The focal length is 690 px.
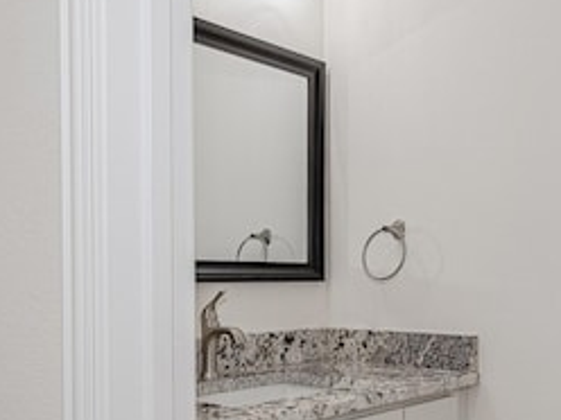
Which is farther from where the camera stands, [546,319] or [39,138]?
[546,319]

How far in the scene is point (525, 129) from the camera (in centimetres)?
184

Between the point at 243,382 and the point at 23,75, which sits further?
the point at 243,382

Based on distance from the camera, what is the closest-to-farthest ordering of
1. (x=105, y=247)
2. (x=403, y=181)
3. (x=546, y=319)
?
1. (x=105, y=247)
2. (x=546, y=319)
3. (x=403, y=181)

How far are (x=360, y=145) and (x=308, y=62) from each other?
32cm

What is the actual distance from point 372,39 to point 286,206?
0.59m

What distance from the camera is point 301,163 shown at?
229 centimetres

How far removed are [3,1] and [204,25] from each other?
86cm

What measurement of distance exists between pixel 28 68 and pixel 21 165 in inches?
5.9

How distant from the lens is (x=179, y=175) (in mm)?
1088

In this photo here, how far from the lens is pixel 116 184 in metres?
1.02

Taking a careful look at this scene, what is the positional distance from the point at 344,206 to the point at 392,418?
0.84 meters

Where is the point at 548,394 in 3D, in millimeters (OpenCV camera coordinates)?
(701, 480, 1709)

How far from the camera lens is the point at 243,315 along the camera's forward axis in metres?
2.07

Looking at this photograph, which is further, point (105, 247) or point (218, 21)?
point (218, 21)

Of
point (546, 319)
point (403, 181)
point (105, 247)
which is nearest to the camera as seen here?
point (105, 247)

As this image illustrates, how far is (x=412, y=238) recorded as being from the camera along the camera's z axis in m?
2.07

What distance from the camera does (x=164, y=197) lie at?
106 centimetres

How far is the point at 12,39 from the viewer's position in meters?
1.21

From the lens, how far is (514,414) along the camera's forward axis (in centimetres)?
177

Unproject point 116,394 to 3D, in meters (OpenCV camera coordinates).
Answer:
(-0.23, 0.26, 0.98)

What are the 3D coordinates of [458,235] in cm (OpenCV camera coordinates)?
(51, 8, 196)

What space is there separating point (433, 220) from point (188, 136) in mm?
1111
